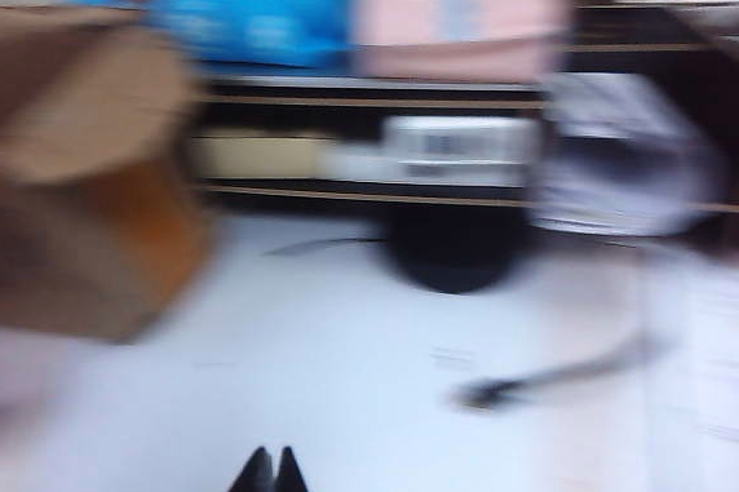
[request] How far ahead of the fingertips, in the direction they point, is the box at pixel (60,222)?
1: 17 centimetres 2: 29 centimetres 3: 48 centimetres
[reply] 1
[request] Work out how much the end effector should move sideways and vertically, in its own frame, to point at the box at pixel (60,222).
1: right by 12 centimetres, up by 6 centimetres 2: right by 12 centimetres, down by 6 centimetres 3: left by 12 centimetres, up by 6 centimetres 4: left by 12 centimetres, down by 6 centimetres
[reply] 4
